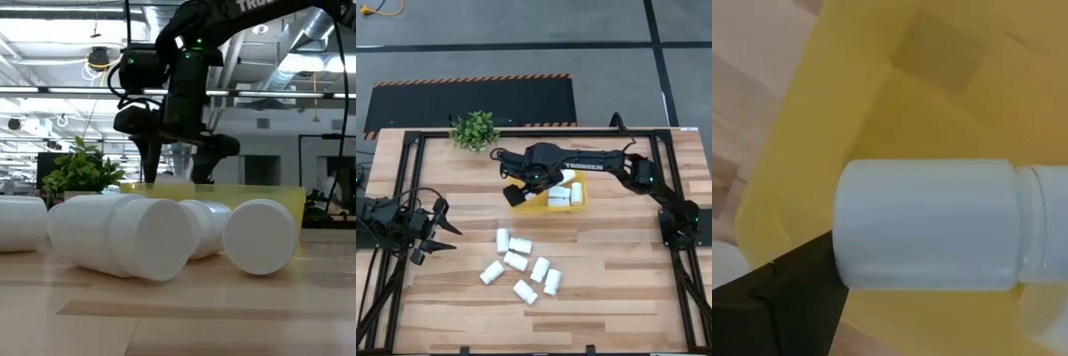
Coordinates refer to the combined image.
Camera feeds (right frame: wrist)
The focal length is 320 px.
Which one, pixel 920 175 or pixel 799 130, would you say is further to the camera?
pixel 799 130

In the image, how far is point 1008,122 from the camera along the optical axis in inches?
5.87

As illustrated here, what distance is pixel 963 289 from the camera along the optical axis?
0.088m

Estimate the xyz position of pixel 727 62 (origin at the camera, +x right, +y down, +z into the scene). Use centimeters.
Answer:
(-8.4, -6.0, 17.7)

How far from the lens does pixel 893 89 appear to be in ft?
0.521

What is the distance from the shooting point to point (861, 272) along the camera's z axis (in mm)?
86

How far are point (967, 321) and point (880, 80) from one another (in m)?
0.143

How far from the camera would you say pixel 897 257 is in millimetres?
83

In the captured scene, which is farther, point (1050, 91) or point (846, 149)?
point (846, 149)

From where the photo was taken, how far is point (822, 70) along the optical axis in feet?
0.542

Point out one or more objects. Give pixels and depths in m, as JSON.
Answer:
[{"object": "white pill bottle", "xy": [963, 227], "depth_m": 0.081}]

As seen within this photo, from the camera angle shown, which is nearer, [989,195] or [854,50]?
[989,195]

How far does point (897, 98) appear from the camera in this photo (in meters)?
0.159

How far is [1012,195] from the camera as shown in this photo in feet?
0.265

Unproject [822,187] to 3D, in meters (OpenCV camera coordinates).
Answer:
(-0.037, 0.005, 0.182)

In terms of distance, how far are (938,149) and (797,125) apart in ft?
0.247

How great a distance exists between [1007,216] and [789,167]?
135 mm

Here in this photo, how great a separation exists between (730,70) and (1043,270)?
0.579 ft
